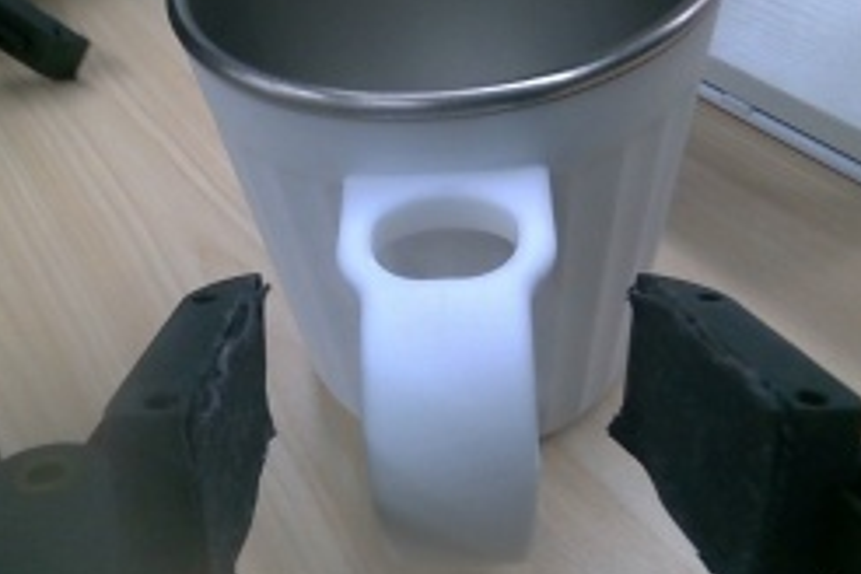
Width-wise, the handle located at (467, 404) comes in at 0.017 m.
At its longest, the handle located at (467, 404) measures roughly 0.046 m.
The handle located at (467, 404) has a depth from the camera of 0.080 m.
